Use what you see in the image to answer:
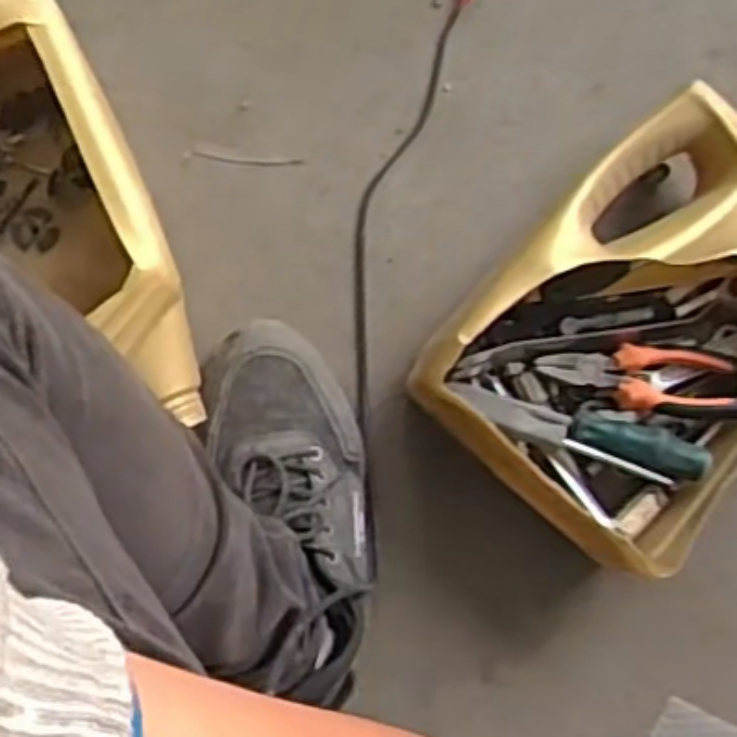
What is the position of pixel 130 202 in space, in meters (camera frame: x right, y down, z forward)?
(-0.145, -0.101, 0.630)

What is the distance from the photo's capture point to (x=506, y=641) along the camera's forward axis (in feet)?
2.507

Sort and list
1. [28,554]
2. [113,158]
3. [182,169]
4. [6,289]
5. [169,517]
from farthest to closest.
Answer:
[182,169], [113,158], [169,517], [6,289], [28,554]

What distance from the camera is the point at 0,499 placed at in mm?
311

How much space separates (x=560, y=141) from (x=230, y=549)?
0.419 meters

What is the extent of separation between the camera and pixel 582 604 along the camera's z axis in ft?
2.517

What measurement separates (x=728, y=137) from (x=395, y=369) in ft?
0.922

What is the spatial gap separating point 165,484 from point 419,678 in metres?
0.369

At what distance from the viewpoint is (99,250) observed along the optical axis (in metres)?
0.702

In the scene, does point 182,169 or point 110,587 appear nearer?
point 110,587

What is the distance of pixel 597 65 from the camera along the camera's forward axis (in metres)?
0.777

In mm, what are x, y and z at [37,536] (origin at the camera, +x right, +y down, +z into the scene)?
(-102, 52, 318)

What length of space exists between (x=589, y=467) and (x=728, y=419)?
0.363 ft

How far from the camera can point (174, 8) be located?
2.408 ft

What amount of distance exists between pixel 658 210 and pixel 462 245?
0.498 ft

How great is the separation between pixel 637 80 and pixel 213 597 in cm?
50.6

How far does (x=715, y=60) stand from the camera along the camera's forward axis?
2.651ft

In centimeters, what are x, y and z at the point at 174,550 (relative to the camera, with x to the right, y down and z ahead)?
(-8.5, 8.0, 45.2)

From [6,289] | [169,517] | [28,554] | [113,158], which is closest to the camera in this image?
[28,554]

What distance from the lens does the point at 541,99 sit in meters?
0.765

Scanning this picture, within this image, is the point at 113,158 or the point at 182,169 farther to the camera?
the point at 182,169

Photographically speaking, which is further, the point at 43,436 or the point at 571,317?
the point at 571,317

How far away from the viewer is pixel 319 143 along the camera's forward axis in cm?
74.6
